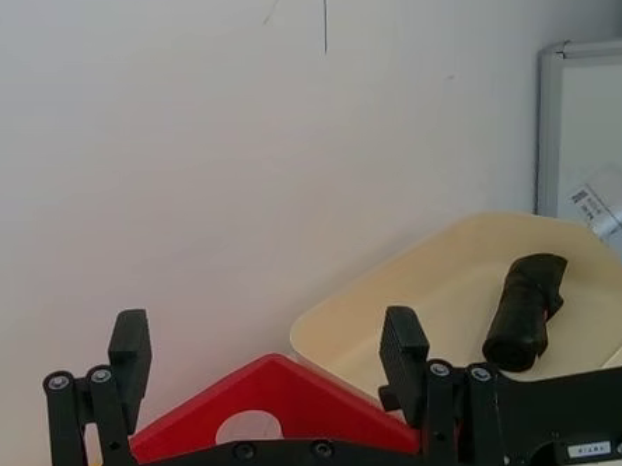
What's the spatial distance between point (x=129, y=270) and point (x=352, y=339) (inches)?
Best guess: 9.8 in.
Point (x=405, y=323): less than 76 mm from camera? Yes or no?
No
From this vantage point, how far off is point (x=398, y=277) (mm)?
Close to 634 mm.
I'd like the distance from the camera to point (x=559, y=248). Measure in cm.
64.9 cm.
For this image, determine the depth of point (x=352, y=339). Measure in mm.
Close to 594 mm.
